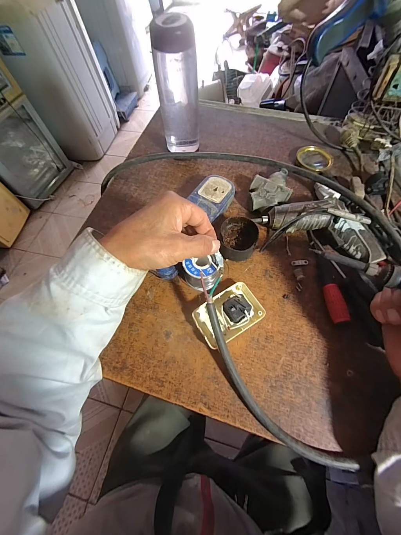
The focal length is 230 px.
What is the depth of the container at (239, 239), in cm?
35.5
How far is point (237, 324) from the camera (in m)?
0.30
